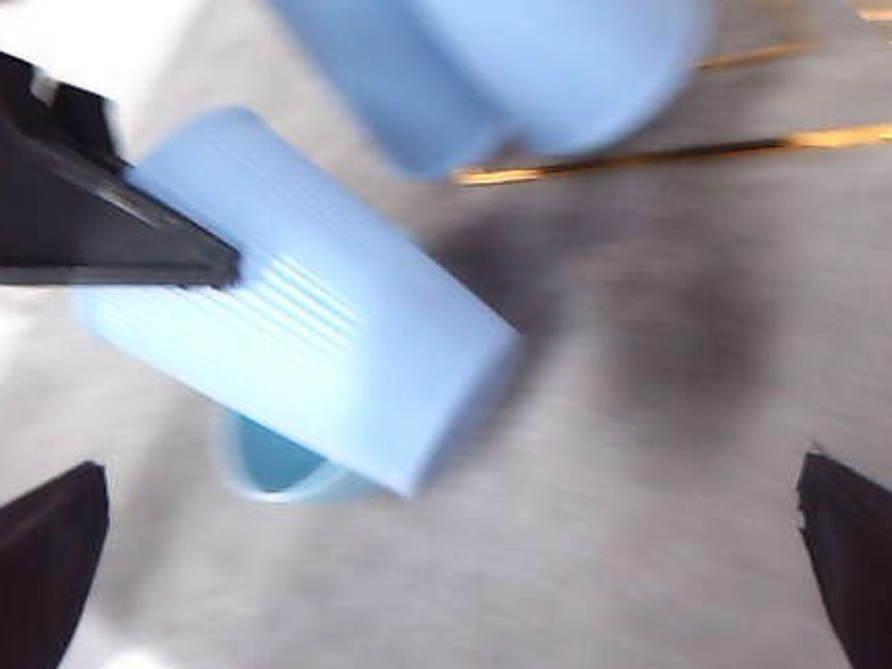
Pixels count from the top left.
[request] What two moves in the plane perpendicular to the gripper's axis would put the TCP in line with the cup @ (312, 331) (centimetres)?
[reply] 3.7 left / 3.2 down
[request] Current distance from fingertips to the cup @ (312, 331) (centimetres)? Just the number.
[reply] 12.6
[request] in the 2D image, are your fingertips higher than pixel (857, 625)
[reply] yes
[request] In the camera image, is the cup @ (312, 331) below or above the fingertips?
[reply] above
